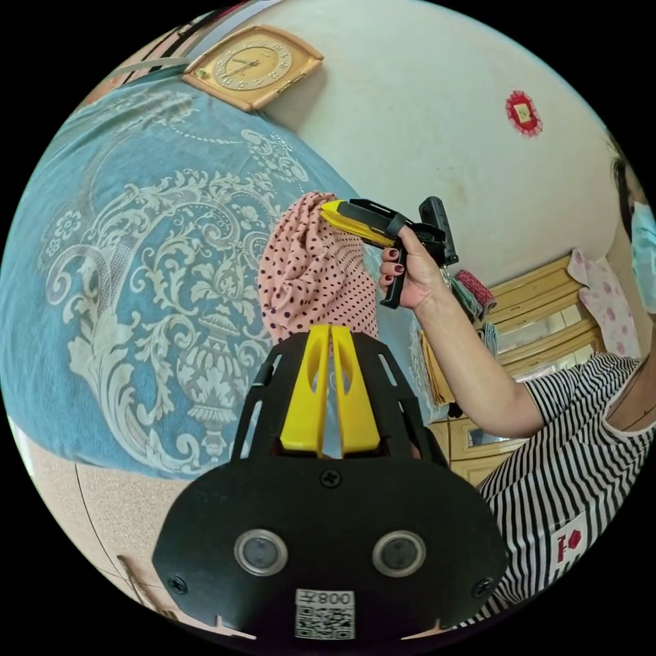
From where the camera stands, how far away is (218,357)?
7.21 inches

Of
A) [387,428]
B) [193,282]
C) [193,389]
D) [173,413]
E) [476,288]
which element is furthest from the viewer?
[476,288]

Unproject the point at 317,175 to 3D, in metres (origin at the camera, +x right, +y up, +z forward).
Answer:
(-0.046, 0.578, 0.559)

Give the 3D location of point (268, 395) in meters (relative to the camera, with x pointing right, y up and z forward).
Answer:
(-0.026, -0.026, 0.077)

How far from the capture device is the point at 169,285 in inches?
6.26

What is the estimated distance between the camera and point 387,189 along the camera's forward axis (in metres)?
0.824

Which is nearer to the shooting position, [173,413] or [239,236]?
[173,413]

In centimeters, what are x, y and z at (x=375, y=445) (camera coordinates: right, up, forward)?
(1.6, -4.0, 6.1)

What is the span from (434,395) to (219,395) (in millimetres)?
836

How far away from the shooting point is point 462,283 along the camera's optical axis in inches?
52.06

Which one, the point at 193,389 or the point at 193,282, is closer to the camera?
the point at 193,389

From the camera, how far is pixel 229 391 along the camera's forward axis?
0.179 m

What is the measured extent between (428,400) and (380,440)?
2.461 feet

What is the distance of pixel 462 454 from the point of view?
1.375 meters

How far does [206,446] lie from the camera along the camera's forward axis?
5.48 inches

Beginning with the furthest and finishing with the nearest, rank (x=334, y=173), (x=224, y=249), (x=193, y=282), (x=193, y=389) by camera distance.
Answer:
(x=334, y=173) → (x=224, y=249) → (x=193, y=282) → (x=193, y=389)

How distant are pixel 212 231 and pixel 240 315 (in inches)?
5.17

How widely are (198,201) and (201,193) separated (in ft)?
0.069

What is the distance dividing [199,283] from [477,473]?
231.7 cm

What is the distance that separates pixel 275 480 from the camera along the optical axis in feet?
0.150

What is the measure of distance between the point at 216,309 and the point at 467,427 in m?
2.153

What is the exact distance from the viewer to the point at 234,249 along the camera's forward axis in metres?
0.241

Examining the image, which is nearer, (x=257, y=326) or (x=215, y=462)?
(x=215, y=462)
